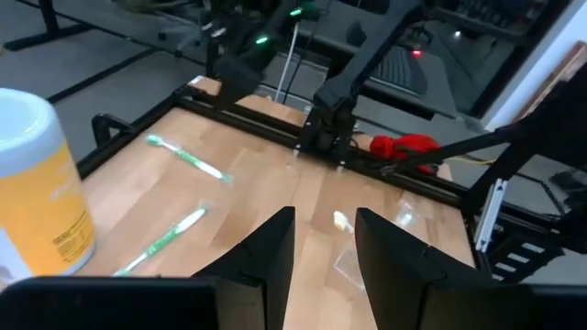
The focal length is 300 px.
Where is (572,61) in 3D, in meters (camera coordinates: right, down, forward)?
(2.499, -0.961, 2.660)

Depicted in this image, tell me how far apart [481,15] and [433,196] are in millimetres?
3294

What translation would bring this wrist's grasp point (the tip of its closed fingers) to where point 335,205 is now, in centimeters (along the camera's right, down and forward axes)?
(6.8, 5.6, 48.5)

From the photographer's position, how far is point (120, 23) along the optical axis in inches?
115.59

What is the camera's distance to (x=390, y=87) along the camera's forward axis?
94.9 cm

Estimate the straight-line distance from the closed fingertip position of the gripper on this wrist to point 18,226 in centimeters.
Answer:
33.7

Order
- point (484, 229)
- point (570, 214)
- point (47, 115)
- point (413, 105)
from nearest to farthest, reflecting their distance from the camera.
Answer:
point (47, 115) → point (484, 229) → point (570, 214) → point (413, 105)

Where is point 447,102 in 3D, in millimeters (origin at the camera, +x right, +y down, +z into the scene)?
(509, -223, 997)

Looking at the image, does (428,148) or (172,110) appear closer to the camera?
(172,110)

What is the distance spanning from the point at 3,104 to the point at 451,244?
27.66 inches

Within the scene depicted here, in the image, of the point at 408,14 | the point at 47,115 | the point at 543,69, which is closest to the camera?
the point at 47,115

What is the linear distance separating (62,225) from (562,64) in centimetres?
379.2

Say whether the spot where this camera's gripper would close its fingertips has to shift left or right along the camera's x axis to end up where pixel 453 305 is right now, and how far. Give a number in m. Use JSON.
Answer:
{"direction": "right", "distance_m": 0.017}

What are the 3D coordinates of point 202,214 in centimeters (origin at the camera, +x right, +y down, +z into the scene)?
(-15.7, 7.8, 49.5)

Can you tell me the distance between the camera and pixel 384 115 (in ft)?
9.432

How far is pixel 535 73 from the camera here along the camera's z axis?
2855 millimetres

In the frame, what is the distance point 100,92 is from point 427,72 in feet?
6.945

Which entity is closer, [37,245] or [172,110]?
[37,245]

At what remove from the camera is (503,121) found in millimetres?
3172

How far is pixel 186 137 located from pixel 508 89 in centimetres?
352.3

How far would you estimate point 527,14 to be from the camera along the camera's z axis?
2.907 metres

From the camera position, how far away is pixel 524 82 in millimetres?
2924

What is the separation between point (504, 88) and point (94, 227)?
3794 mm

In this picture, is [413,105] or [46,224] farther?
[413,105]

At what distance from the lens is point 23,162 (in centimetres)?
25.7

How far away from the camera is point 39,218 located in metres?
0.298

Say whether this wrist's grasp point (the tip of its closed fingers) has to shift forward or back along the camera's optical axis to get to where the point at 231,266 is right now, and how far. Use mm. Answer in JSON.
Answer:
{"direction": "back", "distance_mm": 47}
